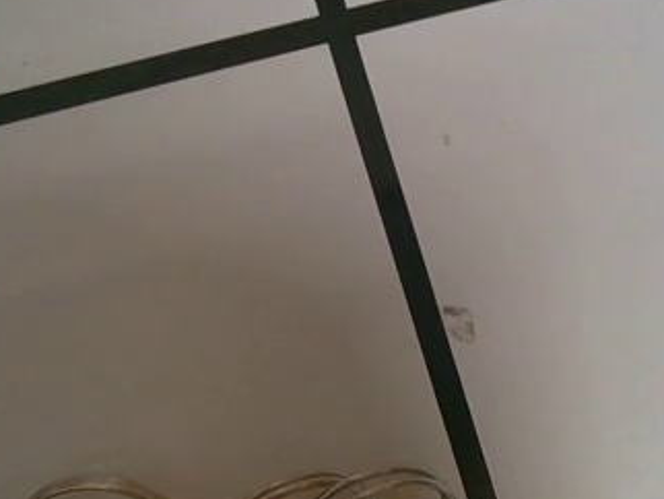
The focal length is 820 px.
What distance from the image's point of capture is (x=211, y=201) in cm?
11.0

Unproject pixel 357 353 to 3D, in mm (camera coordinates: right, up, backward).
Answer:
(4, -14, -110)

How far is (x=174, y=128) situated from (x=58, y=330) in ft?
0.10

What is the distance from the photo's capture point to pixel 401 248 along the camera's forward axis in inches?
4.39

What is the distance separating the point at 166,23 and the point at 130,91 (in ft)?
0.03

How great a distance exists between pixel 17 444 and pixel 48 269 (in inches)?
0.88

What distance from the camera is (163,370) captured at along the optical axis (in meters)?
0.11

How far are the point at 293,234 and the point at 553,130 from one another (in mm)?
40

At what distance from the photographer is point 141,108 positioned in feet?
0.36

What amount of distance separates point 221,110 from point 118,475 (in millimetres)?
49

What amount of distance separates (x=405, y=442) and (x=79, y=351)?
44 mm

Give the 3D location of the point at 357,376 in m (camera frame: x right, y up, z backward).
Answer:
(0.004, -0.017, -0.110)

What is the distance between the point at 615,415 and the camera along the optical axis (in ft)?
0.37

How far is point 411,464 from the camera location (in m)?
0.11

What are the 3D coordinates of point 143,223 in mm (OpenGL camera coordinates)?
(-25, 3, -109)

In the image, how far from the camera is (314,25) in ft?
0.37

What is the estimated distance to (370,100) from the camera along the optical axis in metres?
0.11

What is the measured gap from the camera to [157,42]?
11.2 centimetres
